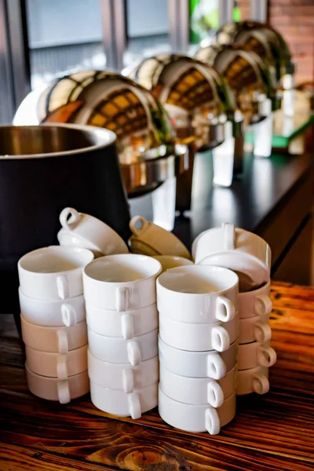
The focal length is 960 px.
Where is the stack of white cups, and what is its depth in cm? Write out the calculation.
Position in the image: (249, 297)
Edge pixels: (228, 224), (264, 392)
Size in pixels = sqrt((264 - 228)^2 + (392 - 224)^2) = 172 px
Actual size ≈ 19.6 cm
Depth = focal length * actual size / size in pixels = 960 * 19.6 / 172 = 109.4 cm
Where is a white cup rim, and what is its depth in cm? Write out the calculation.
Position in the image: (198, 270)
Edge pixels: (157, 279), (238, 278)
Size in pixels = sqrt((238 - 157)^2 + (279 - 278)^2) = 81 px
Actual size ≈ 8.9 cm
Depth = focal length * actual size / size in pixels = 960 * 8.9 / 81 = 105.5 cm
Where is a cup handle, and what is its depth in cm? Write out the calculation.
Position in the image: (212, 421)
Edge pixels: (209, 407), (214, 434)
Size in pixels = sqrt((214 - 209)^2 + (434 - 407)^2) = 27 px
Actual size ≈ 2.9 cm
Depth = focal length * actual size / size in pixels = 960 * 2.9 / 27 = 103.1 cm
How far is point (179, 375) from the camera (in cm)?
103.6
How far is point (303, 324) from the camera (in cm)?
127.9
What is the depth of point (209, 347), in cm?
101.8
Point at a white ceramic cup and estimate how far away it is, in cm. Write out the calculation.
Position in the image: (198, 294)
Edge pixels: (157, 293), (237, 295)
Size in pixels = sqrt((237 - 157)^2 + (295 - 293)^2) = 80 px
Actual size ≈ 8.5 cm
Depth = focal length * actual size / size in pixels = 960 * 8.5 / 80 = 102.0 cm
